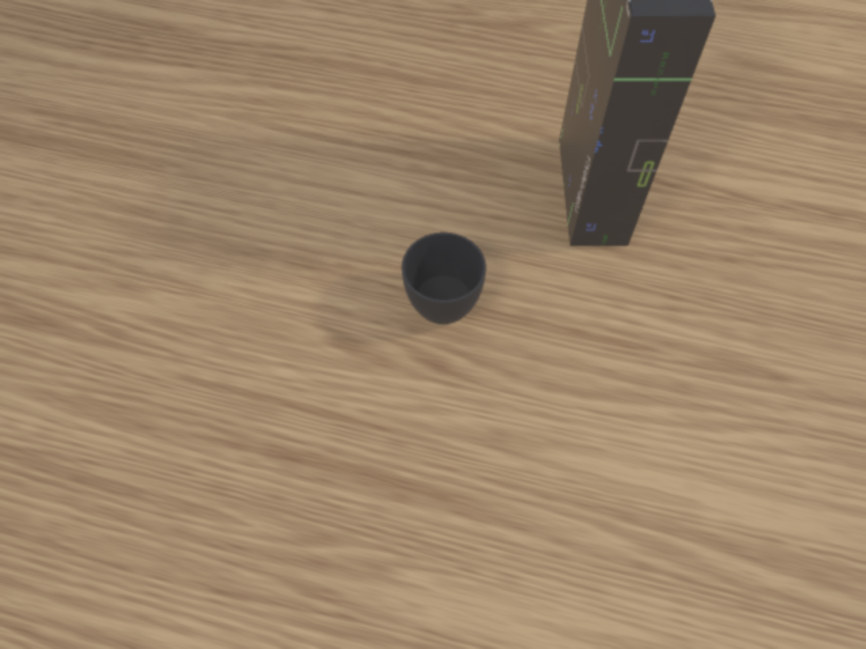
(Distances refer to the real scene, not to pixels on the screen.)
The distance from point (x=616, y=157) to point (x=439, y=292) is 13.2 centimeters.
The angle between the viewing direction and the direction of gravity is 30 deg.
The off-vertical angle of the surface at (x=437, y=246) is 5 deg.
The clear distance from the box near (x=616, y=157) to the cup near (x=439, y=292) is 6.7 centimeters.
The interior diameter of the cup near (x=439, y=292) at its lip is 4.6 centimeters.
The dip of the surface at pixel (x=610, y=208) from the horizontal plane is 90 deg.
